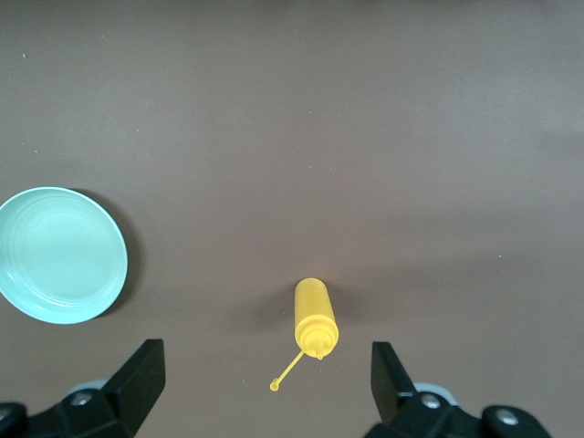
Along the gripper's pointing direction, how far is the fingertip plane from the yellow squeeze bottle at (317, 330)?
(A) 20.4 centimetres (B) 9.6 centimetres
A
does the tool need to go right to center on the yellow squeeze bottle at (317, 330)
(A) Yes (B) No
A
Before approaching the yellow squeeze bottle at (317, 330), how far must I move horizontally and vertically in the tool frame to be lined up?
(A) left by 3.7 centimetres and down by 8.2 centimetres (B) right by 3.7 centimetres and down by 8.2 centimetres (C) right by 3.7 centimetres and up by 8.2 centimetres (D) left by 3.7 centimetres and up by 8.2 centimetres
B
